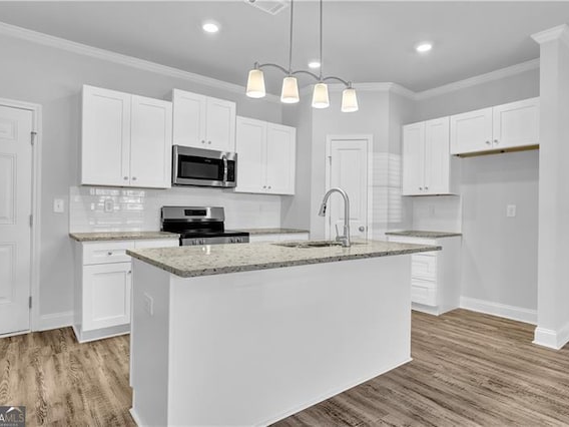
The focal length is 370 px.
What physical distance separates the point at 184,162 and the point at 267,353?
249cm

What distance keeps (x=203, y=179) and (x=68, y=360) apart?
2.08 m

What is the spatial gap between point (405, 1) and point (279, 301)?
2443mm

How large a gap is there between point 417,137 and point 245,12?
8.57 feet

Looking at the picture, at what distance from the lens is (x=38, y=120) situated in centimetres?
337

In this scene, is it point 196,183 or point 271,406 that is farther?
point 196,183

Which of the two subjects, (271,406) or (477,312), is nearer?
(271,406)

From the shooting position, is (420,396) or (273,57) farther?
(273,57)

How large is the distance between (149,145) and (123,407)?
7.91ft

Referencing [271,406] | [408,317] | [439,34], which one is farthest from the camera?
[439,34]

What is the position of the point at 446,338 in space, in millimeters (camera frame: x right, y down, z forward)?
(1477, 1138, 3348)

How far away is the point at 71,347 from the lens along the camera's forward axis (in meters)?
3.01

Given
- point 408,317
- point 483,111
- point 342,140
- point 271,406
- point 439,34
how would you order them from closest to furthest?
point 271,406, point 408,317, point 439,34, point 483,111, point 342,140

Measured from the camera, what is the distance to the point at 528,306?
3888mm

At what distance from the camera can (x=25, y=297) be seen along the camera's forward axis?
131 inches

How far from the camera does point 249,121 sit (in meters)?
4.44

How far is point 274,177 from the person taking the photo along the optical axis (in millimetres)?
4738

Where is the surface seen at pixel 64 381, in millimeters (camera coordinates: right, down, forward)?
(-1446, 1103, 2405)

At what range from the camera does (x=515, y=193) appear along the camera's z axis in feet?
13.0

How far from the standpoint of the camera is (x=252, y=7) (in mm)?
2894

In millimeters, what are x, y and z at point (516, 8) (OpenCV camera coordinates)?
(1814, -1603, 2870)

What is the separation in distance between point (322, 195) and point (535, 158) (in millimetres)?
2334

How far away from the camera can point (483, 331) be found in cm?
357
